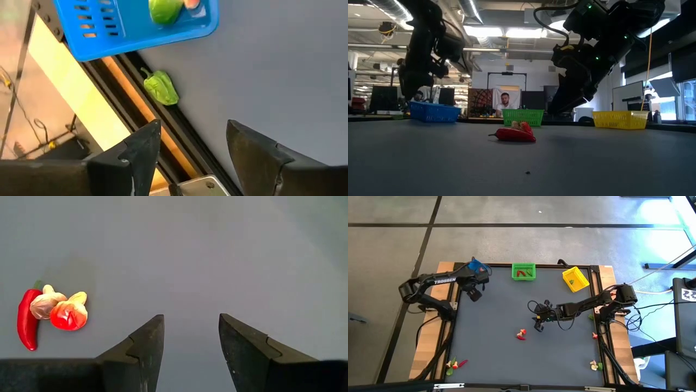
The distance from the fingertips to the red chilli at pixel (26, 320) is 14.3 cm.
